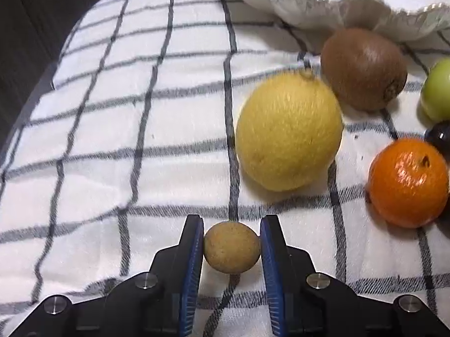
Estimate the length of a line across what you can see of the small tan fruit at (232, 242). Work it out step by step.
Real span ≈ 2.2 cm
Opposite edges: (232, 220), (232, 275)
Span in the image = 275 - 220 = 55 px
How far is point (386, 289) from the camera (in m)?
0.127
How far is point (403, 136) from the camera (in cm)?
18.6
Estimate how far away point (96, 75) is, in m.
0.252
